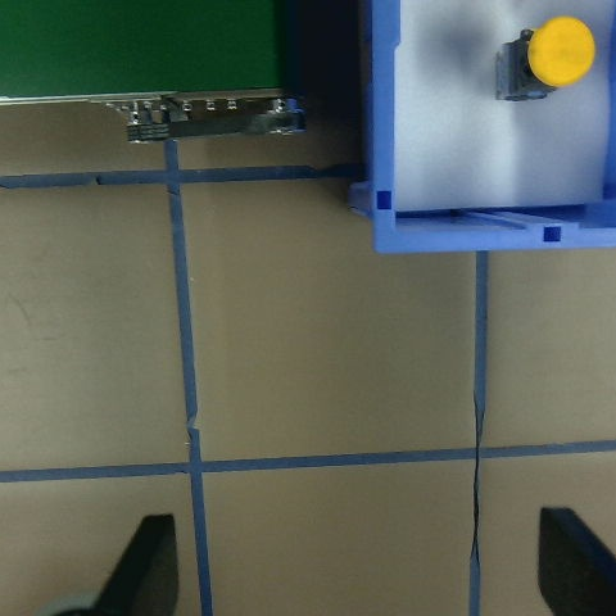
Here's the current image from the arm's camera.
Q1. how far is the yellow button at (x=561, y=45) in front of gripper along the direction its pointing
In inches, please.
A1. I'd say 8.1 inches.

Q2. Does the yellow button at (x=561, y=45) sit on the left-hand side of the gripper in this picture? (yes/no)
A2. no

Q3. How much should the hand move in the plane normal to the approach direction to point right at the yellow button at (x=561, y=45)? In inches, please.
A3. It's 5.2 inches right and 7.4 inches up in the gripper's frame.

